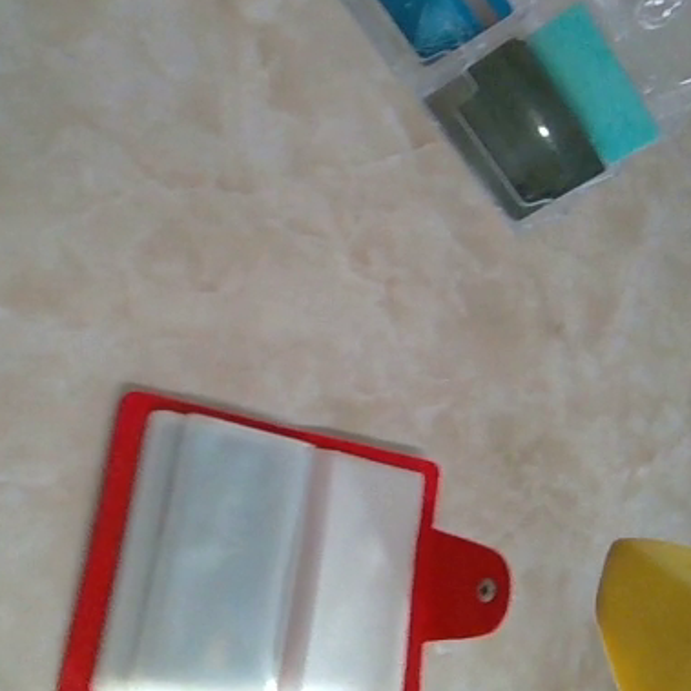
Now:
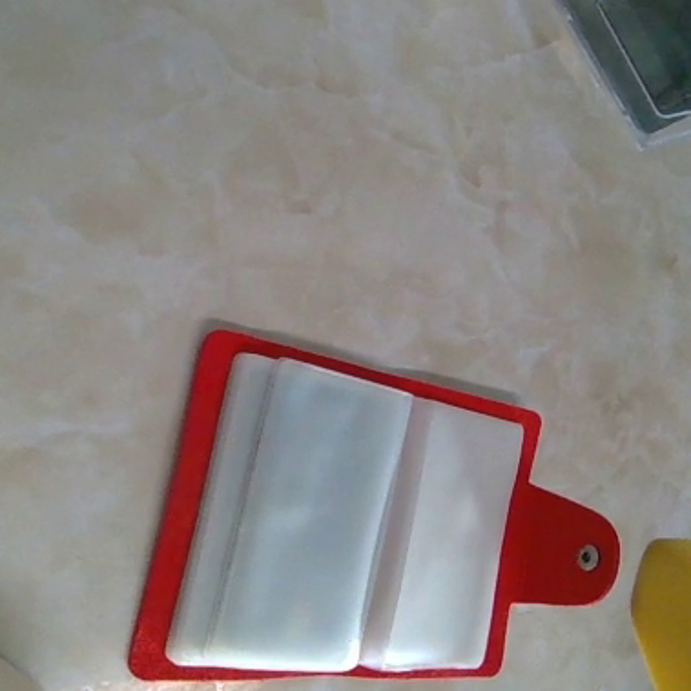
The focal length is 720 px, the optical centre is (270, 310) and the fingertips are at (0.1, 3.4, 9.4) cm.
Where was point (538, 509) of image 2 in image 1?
[442, 551]
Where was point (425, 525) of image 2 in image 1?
[334, 566]
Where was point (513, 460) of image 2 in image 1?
[415, 505]
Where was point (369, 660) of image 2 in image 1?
out of view
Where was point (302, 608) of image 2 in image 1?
[218, 642]
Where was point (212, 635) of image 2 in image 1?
[134, 667]
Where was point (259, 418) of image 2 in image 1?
[171, 467]
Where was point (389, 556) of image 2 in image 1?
[300, 594]
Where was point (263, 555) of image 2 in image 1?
[179, 591]
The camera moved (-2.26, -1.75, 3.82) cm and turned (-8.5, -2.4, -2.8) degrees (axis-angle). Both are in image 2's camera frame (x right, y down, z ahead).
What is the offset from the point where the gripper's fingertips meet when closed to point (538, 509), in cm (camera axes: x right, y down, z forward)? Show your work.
Match in image 1: (442, 551)
Lens distortion: small
Corrected for the turn = (442, 551) rotated by (8.5, 2.4, 2.8) degrees = (458, 447)
Shift in x = 458 − 538 = -80 px
Pixels from centre = 458 − 270 = 188 px
Depth = (focal length × move right − pixels from centre × move ahead) ÷ shift = (720 × (-2.26) − 188 × 3.82) ÷ (-80) = (-1627.2 − 718.16) ÷ (-80) = -2345.36 ÷ (-80) = 29.3 cm
Right of the camera = (x − centre x) × depth ÷ focal length = (538 − 270) × 29.3 ÷ 720 = 10.9 cm
Down from the camera = (y − centre y) × depth ÷ focal length = (509 − 310) × 29.3 ÷ 720 = 8.1 cm
Offset = (right, down, depth) − fingertips = (10.9, 8.1, 29.3) − (0.1, 3.4, 9.4) = (10.8, 4.7, 19.9) cm
Between the fingers? no
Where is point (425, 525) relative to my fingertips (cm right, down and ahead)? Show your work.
Match in image 1: (334, 566)
Lens distortion: small
Corrected for the turn = (334, 566) rotated by (8.5, 2.4, 2.8) degrees = (352, 455)
Shift in x = 352 − 425 = -73 px
Pixels from centre = 352 − 270 = 82 px
Depth = (focal length × move right − pixels from centre × move ahead) ÷ shift = (720 × (-2.26) − 82 × 3.82) ÷ (-73) = (-1627.2 − 313.24) ÷ (-73) = -1940.44 ÷ (-73) = 26.6 cm
Right of the camera = (x − centre x) × depth ÷ focal length = (425 − 270) × 26.6 ÷ 720 = 5.7 cm
Down from the camera = (y − centre y) × depth ÷ focal length = (525 − 310) × 26.6 ÷ 720 = 7.9 cm
Offset = (right, down, depth) − fingertips = (5.7, 7.9, 26.6) − (0.1, 3.4, 9.4) = (5.6, 4.5, 17.2) cm
Between the fingers? no
